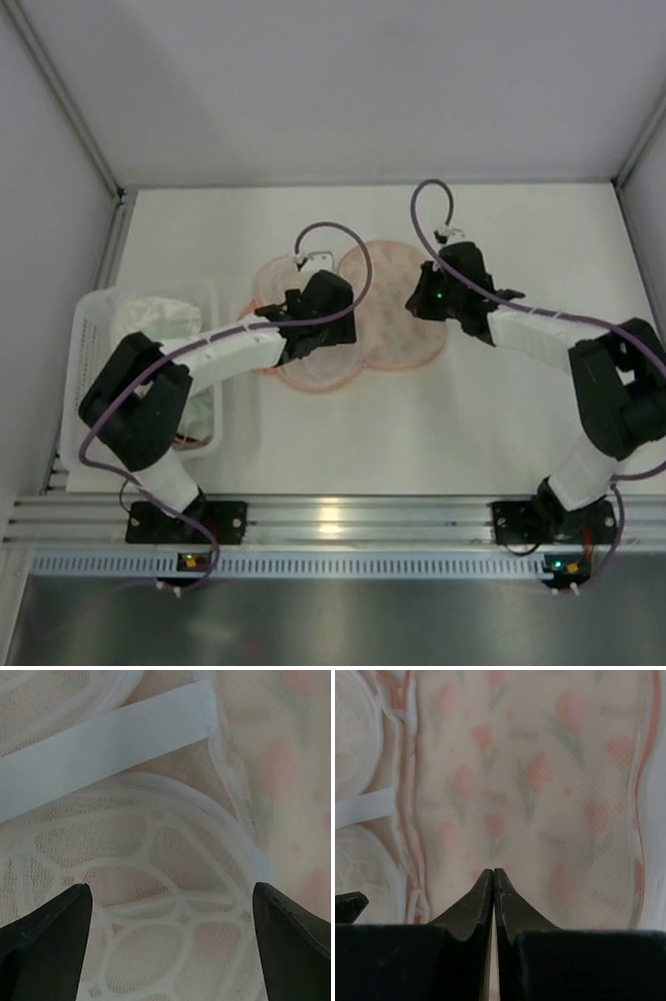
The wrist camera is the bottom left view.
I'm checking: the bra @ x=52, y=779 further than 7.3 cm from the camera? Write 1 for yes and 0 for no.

1

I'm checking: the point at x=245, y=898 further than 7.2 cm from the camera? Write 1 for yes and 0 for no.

1

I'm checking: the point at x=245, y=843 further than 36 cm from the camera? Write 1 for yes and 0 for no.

0

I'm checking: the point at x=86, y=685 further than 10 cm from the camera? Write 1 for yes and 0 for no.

1

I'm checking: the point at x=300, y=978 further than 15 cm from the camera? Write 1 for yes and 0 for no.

0

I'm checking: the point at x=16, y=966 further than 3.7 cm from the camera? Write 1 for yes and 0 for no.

1

